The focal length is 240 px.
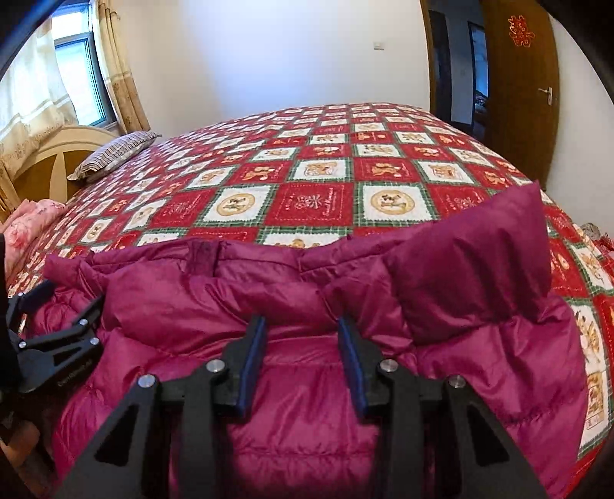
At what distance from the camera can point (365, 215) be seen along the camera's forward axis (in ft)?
0.766

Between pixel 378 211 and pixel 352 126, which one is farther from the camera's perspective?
pixel 352 126

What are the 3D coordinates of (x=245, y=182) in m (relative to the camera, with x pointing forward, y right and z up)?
(0.332, -0.081, 0.118)

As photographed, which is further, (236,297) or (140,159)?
(140,159)

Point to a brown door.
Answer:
(518, 96)

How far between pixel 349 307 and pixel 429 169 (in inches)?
11.69

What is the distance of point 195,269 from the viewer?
0.135 metres

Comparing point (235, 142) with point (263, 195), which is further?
point (235, 142)

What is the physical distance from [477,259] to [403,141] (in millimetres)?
421

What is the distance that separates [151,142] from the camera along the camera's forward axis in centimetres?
120.0

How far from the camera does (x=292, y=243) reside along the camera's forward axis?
0.221 m

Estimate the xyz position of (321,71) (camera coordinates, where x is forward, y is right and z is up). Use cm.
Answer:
(144.5, 17.5, 154.8)

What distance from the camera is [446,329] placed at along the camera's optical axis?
9.6cm

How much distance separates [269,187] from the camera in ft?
1.005

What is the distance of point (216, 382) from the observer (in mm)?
66

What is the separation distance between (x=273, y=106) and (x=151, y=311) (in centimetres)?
208.7

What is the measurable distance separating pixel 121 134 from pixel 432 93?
8.569ft

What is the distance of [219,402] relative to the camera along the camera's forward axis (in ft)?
0.197
